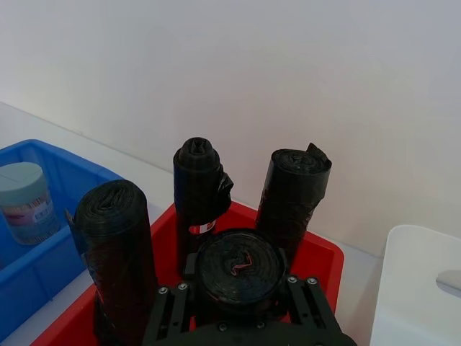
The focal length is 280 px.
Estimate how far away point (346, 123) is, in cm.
30.0
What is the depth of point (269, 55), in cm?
30.2
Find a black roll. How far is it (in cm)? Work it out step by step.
Location: (297, 179)
Opposite edges: (262, 195), (315, 207)
Size in the image = sqrt((315 - 262)^2 + (207 - 195)^2) = 54 px
True size ≈ 4.3 cm
Depth = focal length * true size / size in the image = 280 * 4.3 / 54 = 22.3 cm
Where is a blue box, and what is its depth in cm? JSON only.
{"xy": [36, 272], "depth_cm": 23.9}
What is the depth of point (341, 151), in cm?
31.7
